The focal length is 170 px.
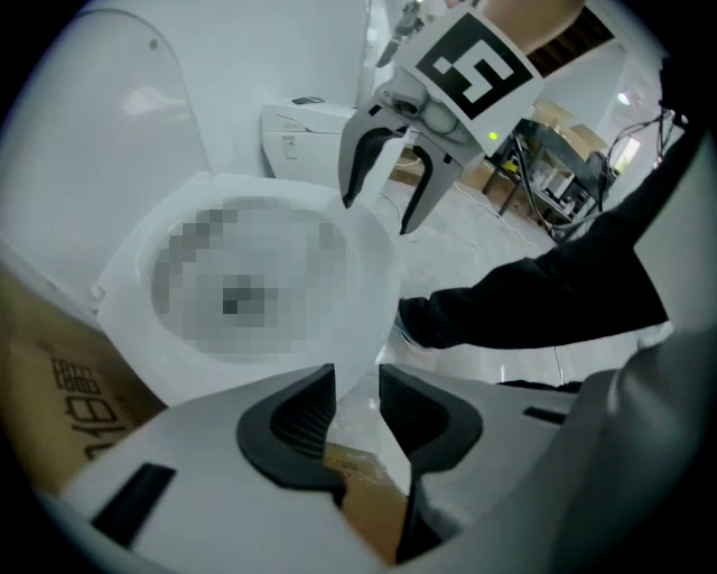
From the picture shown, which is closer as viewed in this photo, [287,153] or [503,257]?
[287,153]

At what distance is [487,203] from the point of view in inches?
39.58

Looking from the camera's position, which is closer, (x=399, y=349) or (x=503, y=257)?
(x=399, y=349)

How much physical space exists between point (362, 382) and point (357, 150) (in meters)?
0.495

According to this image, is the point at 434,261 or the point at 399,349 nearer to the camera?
the point at 399,349

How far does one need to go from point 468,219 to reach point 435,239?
1.207 feet

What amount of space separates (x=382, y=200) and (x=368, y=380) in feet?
2.840

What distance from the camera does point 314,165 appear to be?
1.977 feet

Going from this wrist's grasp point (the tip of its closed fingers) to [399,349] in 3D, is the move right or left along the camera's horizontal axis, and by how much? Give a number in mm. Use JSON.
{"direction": "right", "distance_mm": 119}

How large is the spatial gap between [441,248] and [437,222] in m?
0.187

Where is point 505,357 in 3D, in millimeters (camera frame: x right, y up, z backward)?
(553, -261, -480)

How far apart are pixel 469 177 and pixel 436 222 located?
911 millimetres

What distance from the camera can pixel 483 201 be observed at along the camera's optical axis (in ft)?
3.321

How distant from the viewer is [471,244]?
757 mm

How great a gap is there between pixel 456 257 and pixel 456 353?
1.444ft

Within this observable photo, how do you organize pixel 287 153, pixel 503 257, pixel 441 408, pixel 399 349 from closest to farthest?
pixel 441 408 → pixel 399 349 → pixel 287 153 → pixel 503 257

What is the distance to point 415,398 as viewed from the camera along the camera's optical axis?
6.9cm

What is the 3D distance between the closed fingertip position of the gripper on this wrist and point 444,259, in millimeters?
714

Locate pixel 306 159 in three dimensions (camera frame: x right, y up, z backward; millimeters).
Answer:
(-207, 525, -584)

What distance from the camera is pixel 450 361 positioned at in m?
0.465

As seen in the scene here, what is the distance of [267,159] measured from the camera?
0.642m

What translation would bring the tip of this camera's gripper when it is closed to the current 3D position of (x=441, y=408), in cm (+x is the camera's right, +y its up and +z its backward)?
(2.4, 0.8, 5.8)

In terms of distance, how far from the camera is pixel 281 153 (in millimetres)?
583

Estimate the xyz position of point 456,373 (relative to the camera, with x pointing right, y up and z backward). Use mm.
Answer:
(309, -270, -446)

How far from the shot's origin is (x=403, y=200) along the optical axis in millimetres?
892

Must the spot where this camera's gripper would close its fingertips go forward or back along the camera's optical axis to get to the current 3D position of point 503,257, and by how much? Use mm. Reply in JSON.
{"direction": "forward", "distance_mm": 632}

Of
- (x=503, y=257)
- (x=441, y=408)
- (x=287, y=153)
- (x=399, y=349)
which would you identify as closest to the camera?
(x=441, y=408)
